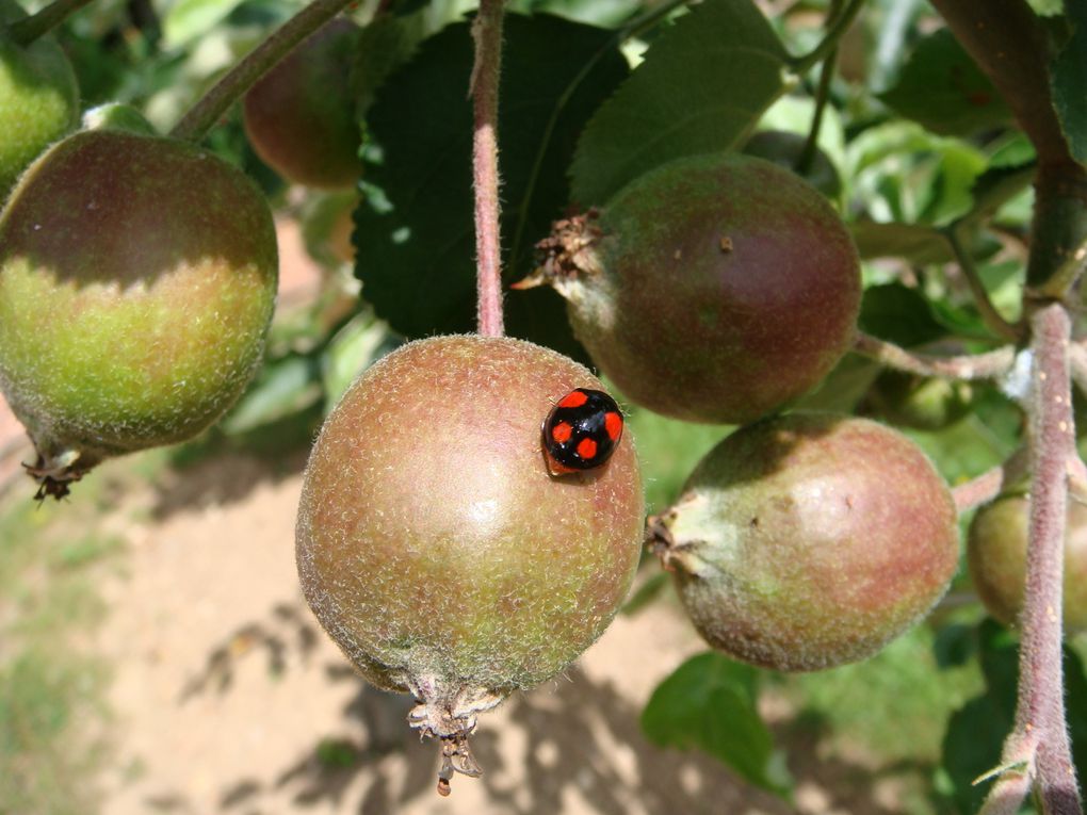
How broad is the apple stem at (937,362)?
0.002 m
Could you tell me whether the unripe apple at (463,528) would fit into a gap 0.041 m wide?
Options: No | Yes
Yes
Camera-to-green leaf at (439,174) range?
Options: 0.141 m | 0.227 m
0.141 m
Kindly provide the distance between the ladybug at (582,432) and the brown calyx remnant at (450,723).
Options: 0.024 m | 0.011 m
0.024 m
